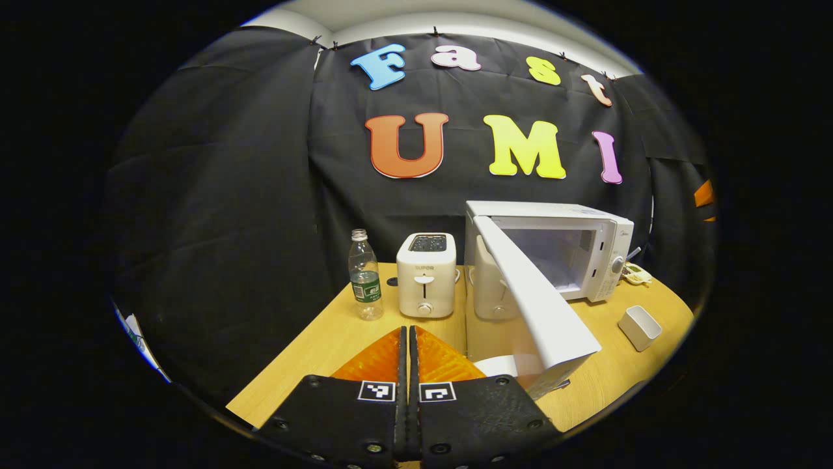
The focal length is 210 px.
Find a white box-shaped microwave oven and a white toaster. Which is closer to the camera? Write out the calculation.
White box-shaped microwave oven: at (571, 258), depth ≈ 43.9 cm
White toaster: at (426, 258), depth ≈ 37.7 cm
Comparison: 37.7 < 43.9
Closer to the camera: white toaster
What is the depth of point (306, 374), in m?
0.235
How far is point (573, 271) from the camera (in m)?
0.423
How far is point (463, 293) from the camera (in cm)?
49.7
